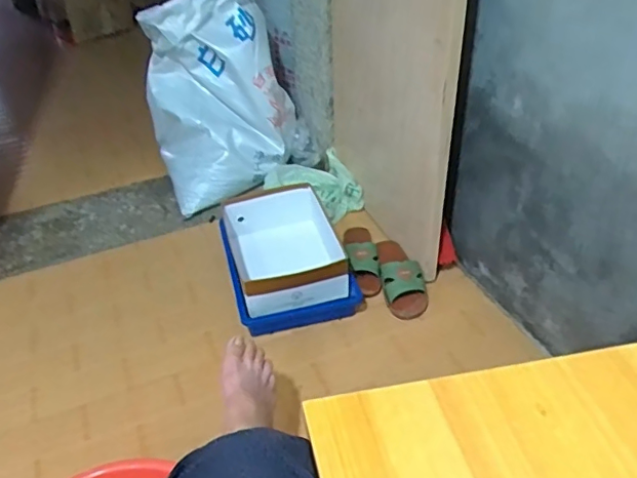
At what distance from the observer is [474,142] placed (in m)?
1.11

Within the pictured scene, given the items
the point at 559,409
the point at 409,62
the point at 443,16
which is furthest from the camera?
the point at 409,62

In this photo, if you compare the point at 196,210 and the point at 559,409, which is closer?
the point at 559,409

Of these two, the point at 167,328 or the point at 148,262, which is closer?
the point at 167,328

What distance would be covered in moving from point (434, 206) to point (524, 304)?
254 millimetres

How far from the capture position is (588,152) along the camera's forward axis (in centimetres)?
86.6

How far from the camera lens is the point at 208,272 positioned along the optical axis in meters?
1.27

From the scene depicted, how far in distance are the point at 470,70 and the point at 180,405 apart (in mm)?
798

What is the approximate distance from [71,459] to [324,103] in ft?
3.30

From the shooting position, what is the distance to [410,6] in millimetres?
1013

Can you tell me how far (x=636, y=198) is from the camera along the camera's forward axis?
0.83m

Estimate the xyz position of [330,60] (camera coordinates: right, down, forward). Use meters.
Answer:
(0.030, -0.441, 1.399)

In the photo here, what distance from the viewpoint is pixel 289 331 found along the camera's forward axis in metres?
1.13

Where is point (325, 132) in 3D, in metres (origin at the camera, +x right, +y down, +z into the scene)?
(0.019, -0.286, 1.531)

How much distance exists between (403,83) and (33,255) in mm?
944

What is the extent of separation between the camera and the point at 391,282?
3.872 ft

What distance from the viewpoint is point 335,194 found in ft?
4.83

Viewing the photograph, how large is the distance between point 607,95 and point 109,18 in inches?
89.81

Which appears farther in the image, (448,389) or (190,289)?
(190,289)

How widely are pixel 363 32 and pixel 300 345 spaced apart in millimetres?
683

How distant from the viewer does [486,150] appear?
1.08 m

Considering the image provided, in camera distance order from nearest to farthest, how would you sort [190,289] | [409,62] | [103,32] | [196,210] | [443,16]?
[443,16] → [409,62] → [190,289] → [196,210] → [103,32]

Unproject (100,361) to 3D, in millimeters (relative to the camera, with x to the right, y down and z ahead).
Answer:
(-419, 235, 1083)
